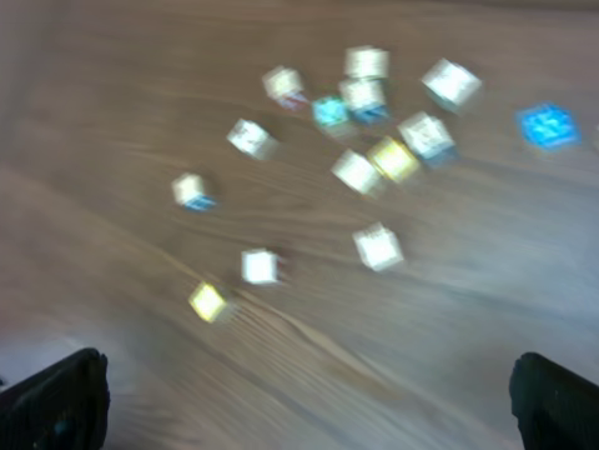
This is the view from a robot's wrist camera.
- Sideways, where's the yellow cube at (x=392, y=158) compared to the fingertips?
- Right by 68 millimetres.
- Sideways, where's the pale printed cube at (x=376, y=239) compared to the fingertips?
- Right by 51 millimetres.
- Sideways, where's the blue-faced cube at (x=548, y=125) compared to the fingertips?
- Right by 188 millimetres.
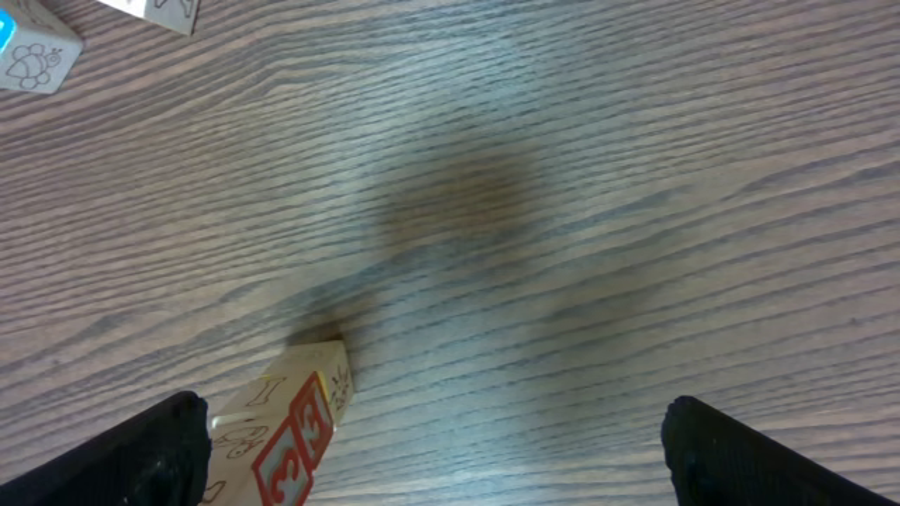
- Sideways, where's the small pale wooden cube at (x=42, y=47) compared to the fingertips?
- Left by 162 millimetres.
